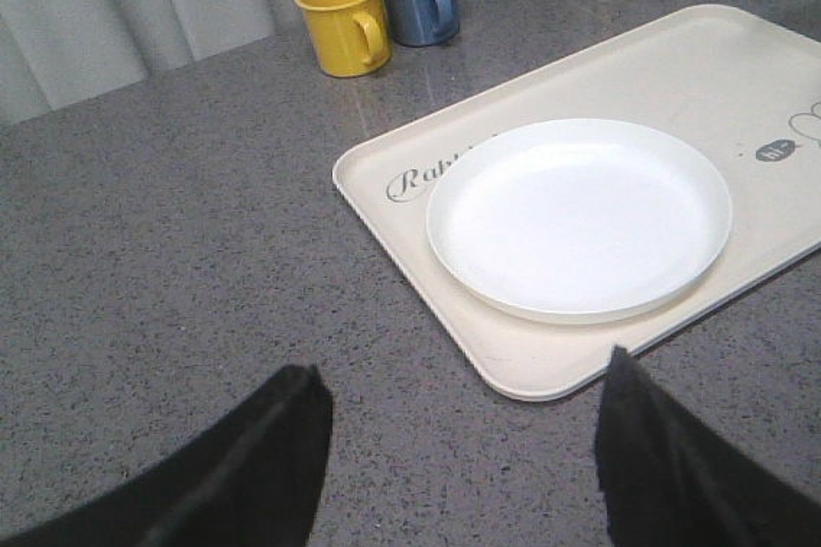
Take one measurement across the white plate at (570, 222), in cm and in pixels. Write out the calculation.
Real size ≈ 18.1 cm
Opposite edges: (427, 221), (730, 221)
Apparent size = 730 − 427 = 303 px
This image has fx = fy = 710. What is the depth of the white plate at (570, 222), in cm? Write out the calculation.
Depth = focal length × real size ÷ apparent size = 710 × 18.1 ÷ 303 = 42.4 cm
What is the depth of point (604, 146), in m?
0.492
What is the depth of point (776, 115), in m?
0.502
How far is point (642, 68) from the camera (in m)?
0.573
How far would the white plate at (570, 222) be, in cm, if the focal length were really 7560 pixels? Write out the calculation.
Depth = focal length × real size ÷ apparent size = 7560 × 18.1 ÷ 303 = 451.6 cm
